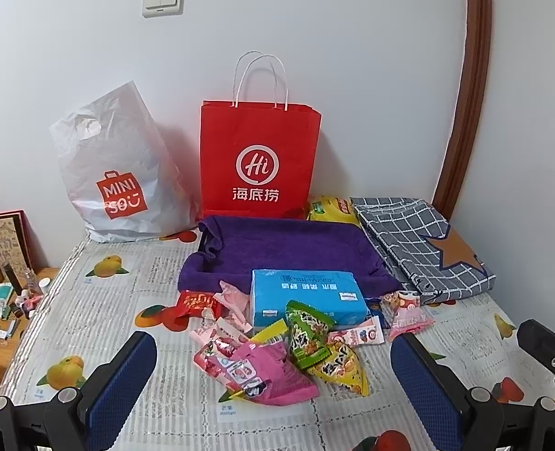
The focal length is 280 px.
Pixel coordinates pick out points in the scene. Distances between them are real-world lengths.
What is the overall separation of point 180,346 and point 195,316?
0.057 m

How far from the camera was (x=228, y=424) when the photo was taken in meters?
0.244

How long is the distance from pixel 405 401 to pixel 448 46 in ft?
2.764

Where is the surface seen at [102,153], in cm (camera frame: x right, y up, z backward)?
(-31.1, 13.6, -42.7)

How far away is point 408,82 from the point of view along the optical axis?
61.6 cm

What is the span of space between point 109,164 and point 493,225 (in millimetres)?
906

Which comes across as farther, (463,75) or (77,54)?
(463,75)

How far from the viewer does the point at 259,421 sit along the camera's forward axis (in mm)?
251

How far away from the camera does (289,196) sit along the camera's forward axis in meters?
0.600

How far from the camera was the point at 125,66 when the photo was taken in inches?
19.38

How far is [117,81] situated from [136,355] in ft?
2.107

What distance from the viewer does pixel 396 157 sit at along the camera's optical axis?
2.363 ft

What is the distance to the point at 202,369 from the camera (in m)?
0.295

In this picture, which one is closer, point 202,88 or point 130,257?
point 130,257

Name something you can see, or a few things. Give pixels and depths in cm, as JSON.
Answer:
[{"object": "blue box", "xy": [307, 298], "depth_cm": 36.4}, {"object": "red paper bag", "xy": [258, 159], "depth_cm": 55.6}, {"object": "purple tray", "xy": [279, 247], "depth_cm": 57.5}]

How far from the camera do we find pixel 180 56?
51.1cm

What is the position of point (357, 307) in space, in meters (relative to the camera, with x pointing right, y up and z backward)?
(0.109, -0.109, -0.360)

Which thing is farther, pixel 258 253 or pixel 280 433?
pixel 258 253
